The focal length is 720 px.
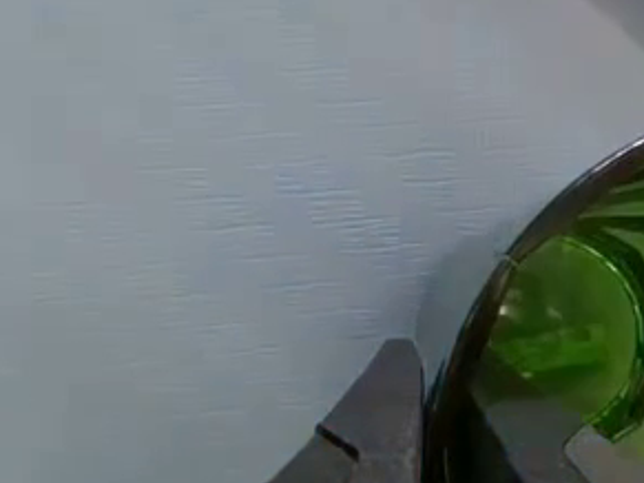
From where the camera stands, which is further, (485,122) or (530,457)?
(485,122)

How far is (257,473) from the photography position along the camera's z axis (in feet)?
0.655

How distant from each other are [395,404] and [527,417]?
1.5cm

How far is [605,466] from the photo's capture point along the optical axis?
6.6 centimetres

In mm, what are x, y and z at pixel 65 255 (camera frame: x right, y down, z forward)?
(-67, 4, 193)

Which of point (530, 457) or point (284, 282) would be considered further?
point (284, 282)

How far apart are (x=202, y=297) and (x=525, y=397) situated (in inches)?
4.94

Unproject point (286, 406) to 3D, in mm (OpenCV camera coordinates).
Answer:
(-9, 46, 200)

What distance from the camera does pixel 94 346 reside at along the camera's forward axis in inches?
7.60

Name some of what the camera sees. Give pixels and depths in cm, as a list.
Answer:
- tray (40, 134): 19.4 cm

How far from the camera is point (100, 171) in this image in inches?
7.65

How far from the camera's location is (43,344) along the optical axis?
192mm

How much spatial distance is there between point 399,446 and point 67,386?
0.143m

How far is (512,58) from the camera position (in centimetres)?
20.0

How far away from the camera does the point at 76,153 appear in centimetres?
19.4

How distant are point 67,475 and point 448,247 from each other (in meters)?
0.119

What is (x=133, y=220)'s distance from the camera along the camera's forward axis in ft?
0.638
